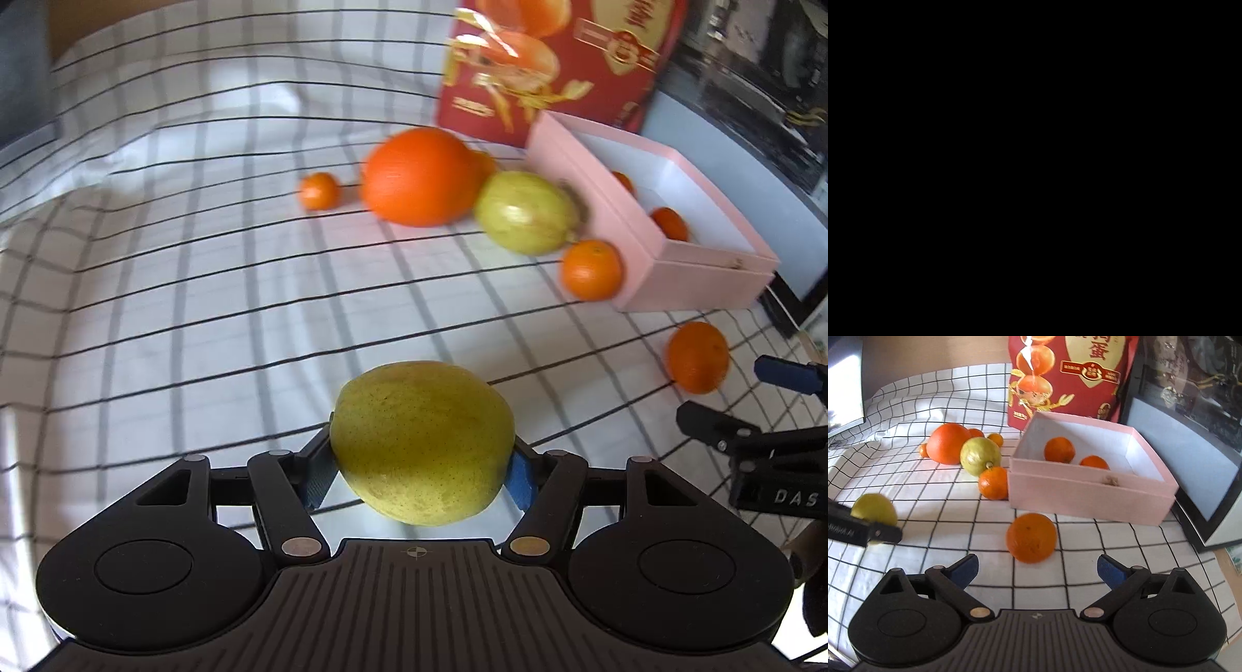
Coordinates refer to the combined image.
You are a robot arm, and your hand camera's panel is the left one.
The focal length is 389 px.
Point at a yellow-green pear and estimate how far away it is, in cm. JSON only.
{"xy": [422, 439], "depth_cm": 10.6}
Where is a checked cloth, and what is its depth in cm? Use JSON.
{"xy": [181, 310], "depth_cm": 20.2}
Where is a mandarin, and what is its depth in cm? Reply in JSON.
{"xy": [591, 269], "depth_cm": 22.5}
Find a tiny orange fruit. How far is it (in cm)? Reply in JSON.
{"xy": [320, 190], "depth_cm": 25.4}
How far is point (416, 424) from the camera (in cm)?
10.8
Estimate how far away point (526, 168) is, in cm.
35.1
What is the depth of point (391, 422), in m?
0.11
